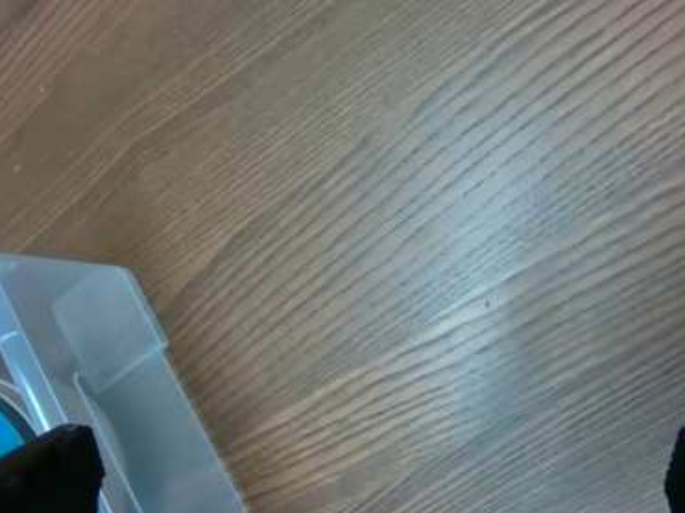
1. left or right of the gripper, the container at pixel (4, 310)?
left
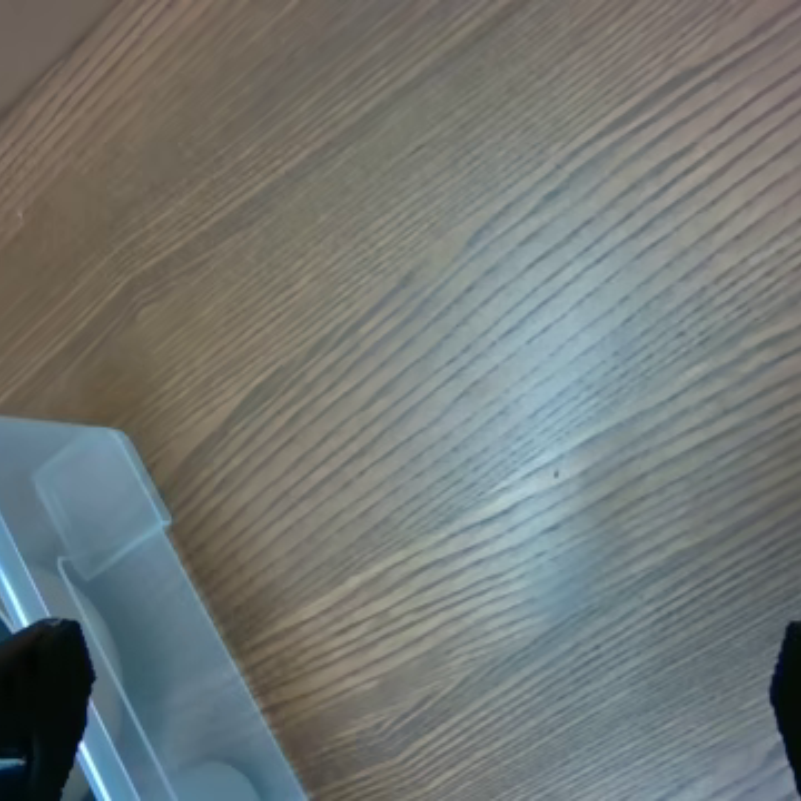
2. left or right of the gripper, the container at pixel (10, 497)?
left
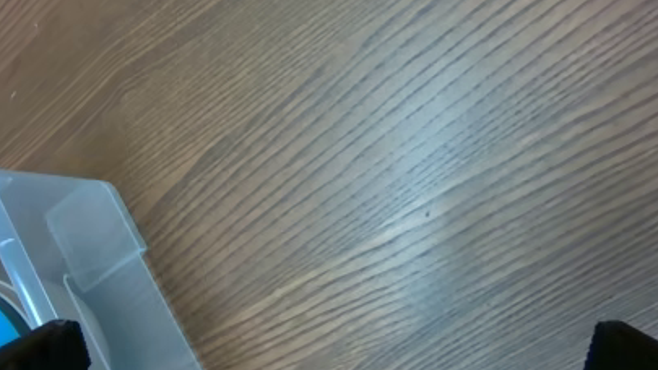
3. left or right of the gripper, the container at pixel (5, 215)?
left
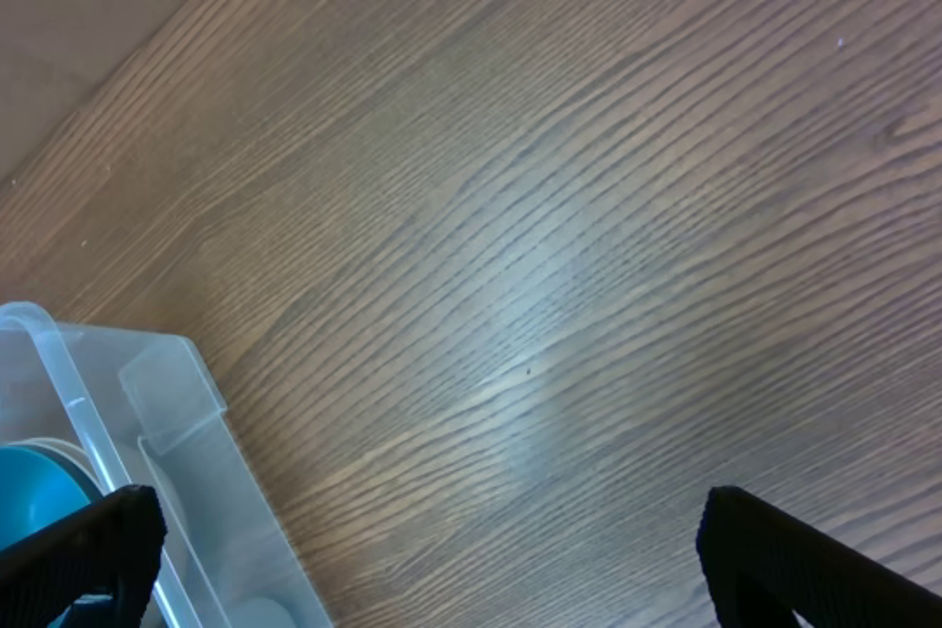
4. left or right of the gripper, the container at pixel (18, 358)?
left
